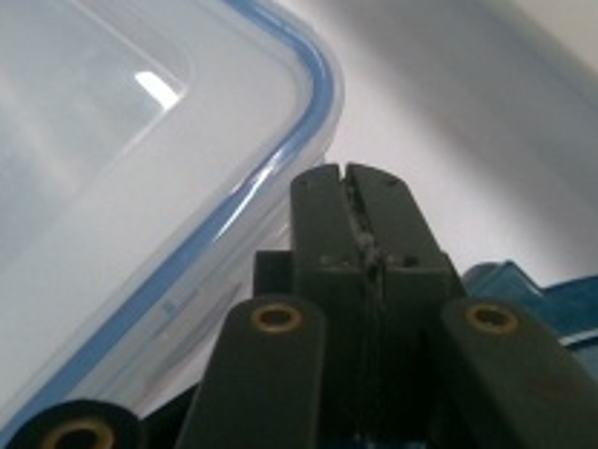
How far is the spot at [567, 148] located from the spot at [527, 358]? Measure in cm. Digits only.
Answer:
14.3
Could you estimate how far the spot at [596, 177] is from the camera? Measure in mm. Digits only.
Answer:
187
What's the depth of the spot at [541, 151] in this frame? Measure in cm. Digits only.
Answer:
19.1
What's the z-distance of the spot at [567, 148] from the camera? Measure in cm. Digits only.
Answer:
19.1
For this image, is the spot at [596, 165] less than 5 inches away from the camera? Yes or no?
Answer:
No.
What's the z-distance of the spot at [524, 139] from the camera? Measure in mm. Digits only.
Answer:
193
